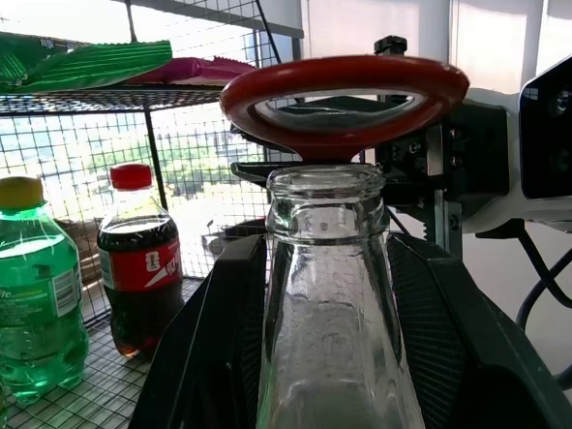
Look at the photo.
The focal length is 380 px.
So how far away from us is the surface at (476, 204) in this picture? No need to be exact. 16 centimeters
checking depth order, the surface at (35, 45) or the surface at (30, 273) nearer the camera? The surface at (35, 45)
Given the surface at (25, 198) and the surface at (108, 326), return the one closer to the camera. The surface at (25, 198)
